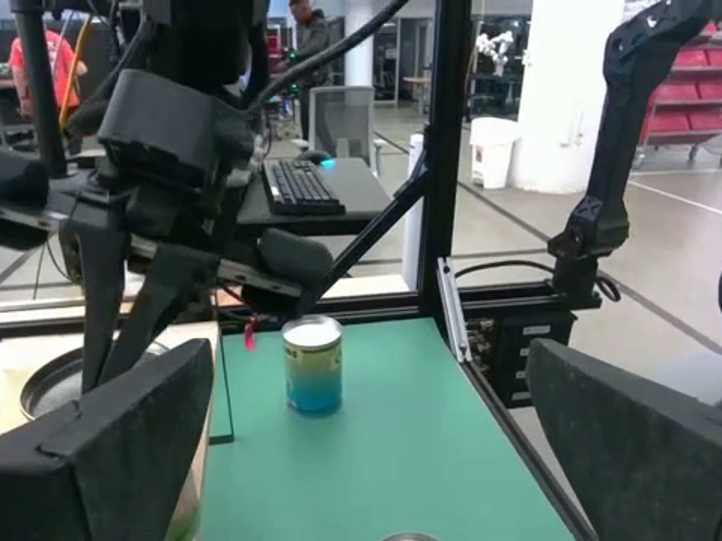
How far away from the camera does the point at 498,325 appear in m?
0.800

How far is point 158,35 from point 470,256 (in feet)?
10.387

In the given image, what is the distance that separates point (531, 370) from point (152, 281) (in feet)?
0.575

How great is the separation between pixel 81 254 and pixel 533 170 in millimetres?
4777

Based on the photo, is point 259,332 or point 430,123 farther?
point 259,332

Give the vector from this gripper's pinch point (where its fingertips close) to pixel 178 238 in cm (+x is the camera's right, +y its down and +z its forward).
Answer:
(-9.4, -3.6, 12.8)

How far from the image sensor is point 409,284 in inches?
33.68

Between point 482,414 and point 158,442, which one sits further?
point 482,414

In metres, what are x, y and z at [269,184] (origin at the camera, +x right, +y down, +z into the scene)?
(-0.222, -0.209, 1.173)

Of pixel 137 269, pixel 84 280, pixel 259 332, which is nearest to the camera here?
pixel 84 280

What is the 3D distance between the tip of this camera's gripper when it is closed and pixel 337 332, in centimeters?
43.8

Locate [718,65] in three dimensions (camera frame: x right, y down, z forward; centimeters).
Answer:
(348.5, -200.9, 499.6)

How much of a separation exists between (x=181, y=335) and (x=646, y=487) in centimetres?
41.4

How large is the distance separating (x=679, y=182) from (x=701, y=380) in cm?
522.7

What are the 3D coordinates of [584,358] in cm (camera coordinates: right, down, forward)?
(4.3, 1.7, 9.6)

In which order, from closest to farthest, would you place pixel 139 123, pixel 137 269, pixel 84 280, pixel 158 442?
pixel 158 442 → pixel 139 123 → pixel 84 280 → pixel 137 269

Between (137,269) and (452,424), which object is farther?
(452,424)

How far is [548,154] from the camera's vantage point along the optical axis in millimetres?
4482

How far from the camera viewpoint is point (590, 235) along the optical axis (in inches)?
29.80

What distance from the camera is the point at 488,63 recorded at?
516.5 cm

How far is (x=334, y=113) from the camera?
3.575 metres

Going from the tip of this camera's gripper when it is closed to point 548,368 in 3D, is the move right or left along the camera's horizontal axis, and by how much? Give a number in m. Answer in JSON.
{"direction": "right", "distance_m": 0.035}

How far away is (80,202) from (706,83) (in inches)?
247.22

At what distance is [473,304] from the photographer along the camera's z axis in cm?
79.8

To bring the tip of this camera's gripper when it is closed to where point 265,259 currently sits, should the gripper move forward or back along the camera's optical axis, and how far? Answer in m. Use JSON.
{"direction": "forward", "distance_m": 0.133}

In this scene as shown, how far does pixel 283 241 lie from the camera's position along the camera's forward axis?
0.814 feet

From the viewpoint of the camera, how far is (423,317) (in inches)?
30.19
